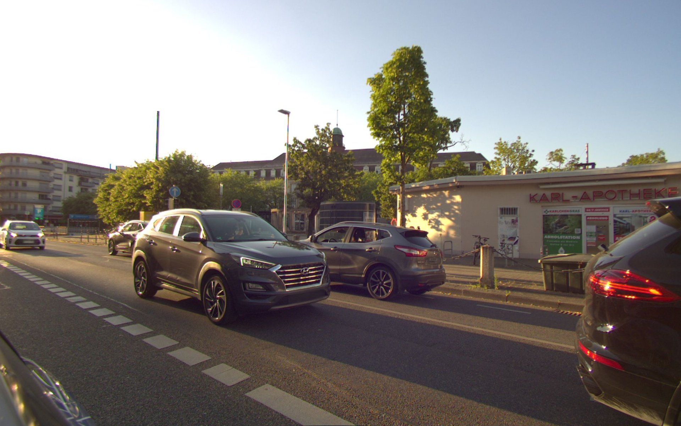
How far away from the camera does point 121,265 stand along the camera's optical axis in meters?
12.4

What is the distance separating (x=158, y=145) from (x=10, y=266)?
20.5 meters

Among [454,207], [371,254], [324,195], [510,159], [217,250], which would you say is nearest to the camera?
[217,250]

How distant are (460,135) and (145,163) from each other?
1102 inches

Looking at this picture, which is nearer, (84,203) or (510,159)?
(510,159)

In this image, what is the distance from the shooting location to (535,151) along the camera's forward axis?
33.0m

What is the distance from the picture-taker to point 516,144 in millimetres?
33390

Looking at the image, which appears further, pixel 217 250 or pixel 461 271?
pixel 461 271

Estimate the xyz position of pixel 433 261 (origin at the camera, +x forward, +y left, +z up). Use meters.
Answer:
(7.17, -2.00, -0.98)

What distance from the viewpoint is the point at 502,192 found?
1766 centimetres

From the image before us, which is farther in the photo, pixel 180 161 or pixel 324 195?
pixel 180 161

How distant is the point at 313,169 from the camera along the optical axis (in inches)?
841

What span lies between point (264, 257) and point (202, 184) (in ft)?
94.2

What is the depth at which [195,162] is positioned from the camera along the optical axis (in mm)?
30195

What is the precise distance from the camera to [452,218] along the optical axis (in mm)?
18880

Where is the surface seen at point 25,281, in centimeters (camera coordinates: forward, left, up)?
(857, 750, -165)

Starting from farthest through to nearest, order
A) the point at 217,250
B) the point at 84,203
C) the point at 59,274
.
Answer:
the point at 84,203 > the point at 59,274 > the point at 217,250

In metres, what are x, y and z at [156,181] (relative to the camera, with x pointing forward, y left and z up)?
(28.13, 14.19, 2.32)

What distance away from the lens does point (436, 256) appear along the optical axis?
7.23m

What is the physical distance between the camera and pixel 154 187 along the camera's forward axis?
1093 inches

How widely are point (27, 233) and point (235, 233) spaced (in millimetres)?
18772

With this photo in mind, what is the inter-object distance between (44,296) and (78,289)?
701mm

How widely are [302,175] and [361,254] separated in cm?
1767
